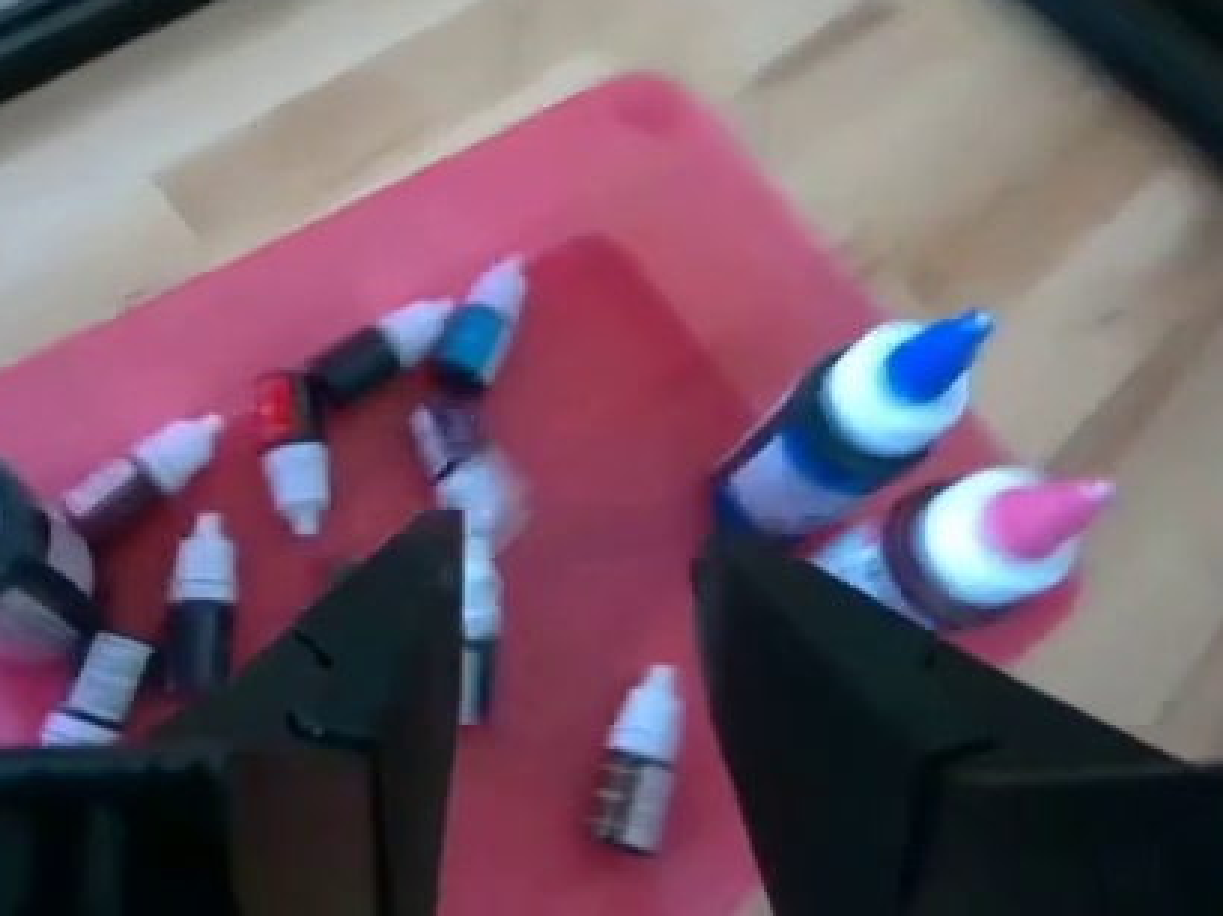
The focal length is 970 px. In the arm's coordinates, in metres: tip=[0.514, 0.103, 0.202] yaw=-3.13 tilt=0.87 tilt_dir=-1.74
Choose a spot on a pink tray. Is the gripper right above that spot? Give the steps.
Pink tray: at (645, 198)
Spot straight below the gripper: (404, 775)
Gap right in the picture: about 0.081 m
Gap up in the picture: about 0.209 m
Picture right, in the arm's axes = (cos(yaw), sin(yaw)) = (cos(-3.13), sin(-3.13)) = (-1.000, -0.012)
Picture up, in the arm's axes = (-sin(yaw), cos(yaw)) = (0.012, -1.000)
Move = gap right * picture right + gap up * picture up = 0.081 * (-1.000, -0.012) + 0.209 * (0.012, -1.000) = (-0.078, -0.210) m
Target = tip + move = (0.514, 0.103) + (-0.078, -0.210) = (0.436, -0.107) m
Distance to move = sqrt((-0.078)^2 + (-0.210)^2) = 0.224 m
Lined up (within 0.02 m)? 0.224 >= 0.02, so no
